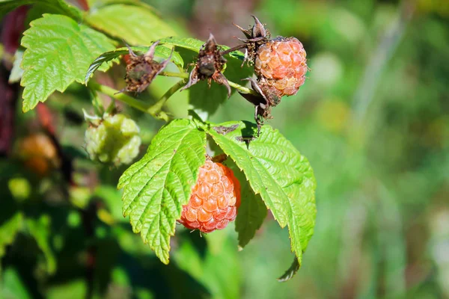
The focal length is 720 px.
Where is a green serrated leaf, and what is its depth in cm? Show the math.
Location: (275, 177)
Opposite edges: (236, 122), (312, 234)
Span in pixels = √((312 − 236)² + (234 − 122)²) = 135 px
True span ≈ 3.4 cm
Depth = focal length × true span / span in pixels = 720 × 3.4 / 135 = 18.1 cm
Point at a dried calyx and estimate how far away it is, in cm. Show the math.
Location: (272, 68)
Opposite edges: (254, 16), (260, 129)
Span in pixels = √((260 − 254)² + (129 − 16)²) = 113 px
True span ≈ 2.7 cm
Depth = focal length × true span / span in pixels = 720 × 2.7 / 113 = 17.2 cm
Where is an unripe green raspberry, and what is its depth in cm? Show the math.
Location: (113, 140)
Opposite edges: (86, 143), (139, 137)
Span in pixels = √((139 − 86)² + (143 − 137)²) = 53 px
True span ≈ 1.5 cm
Depth = focal length × true span / span in pixels = 720 × 1.5 / 53 = 20.4 cm
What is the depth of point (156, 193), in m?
0.17
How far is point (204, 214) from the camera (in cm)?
17.8
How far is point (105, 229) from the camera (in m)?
0.24
